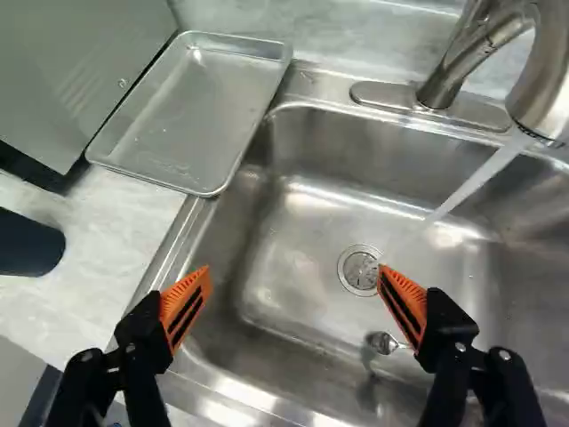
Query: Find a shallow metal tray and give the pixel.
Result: [191, 111]
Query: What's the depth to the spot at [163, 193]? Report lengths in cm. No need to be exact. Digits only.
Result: 31
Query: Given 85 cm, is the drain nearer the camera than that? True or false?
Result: true
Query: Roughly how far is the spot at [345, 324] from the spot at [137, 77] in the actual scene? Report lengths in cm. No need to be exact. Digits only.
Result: 60
